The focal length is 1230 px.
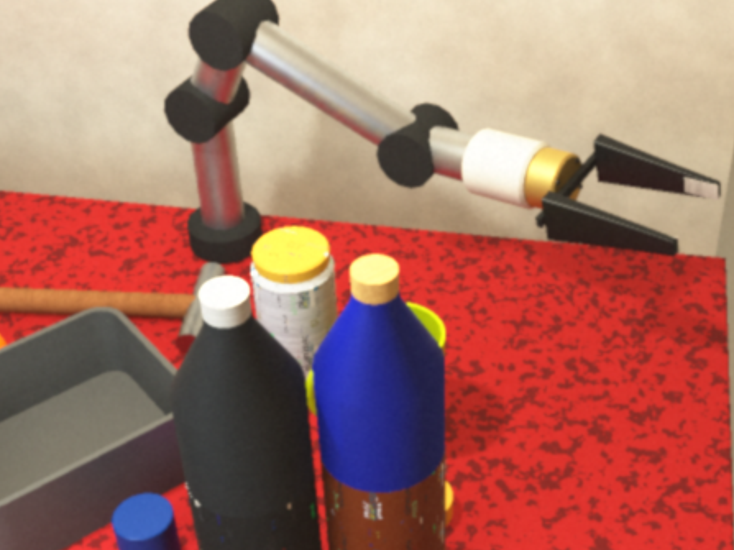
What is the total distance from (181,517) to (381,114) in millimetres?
408

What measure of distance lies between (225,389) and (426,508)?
18.1 cm

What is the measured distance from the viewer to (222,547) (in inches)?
33.09

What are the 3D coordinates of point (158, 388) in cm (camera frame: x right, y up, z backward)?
(-18.4, -10.0, -109.6)

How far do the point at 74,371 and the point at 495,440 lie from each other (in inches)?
15.29

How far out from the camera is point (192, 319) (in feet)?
3.87

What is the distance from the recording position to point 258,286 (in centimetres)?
106.6

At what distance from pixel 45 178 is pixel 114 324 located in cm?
58.4

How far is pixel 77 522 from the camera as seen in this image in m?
1.00

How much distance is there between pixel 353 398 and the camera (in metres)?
0.78

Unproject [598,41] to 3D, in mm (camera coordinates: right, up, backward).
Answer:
(257, 259, -1356)

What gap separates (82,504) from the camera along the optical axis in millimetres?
990

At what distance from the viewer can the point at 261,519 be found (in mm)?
819

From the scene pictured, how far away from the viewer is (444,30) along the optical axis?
1.39m
